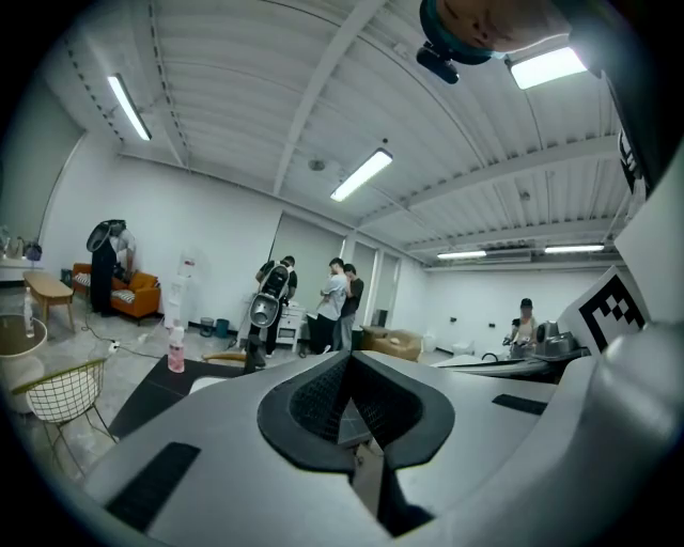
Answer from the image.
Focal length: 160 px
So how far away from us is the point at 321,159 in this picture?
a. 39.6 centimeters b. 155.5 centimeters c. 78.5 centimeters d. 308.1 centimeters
b.
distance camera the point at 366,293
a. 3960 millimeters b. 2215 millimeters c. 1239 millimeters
a.
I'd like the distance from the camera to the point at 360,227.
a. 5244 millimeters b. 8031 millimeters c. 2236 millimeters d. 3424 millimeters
d.
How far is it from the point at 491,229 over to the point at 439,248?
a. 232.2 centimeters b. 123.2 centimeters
b.
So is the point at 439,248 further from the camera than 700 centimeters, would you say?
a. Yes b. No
b.
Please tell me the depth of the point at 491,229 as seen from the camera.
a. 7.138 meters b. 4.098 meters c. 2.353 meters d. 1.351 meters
c.
